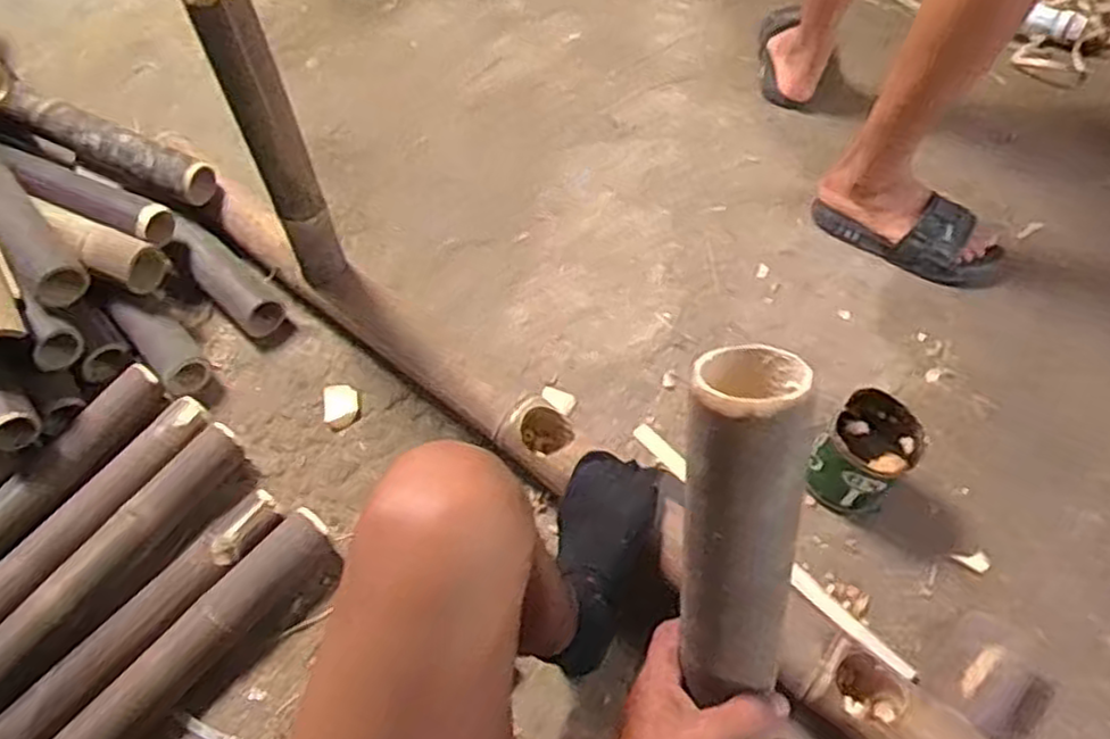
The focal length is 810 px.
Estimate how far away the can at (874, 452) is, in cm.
94.4
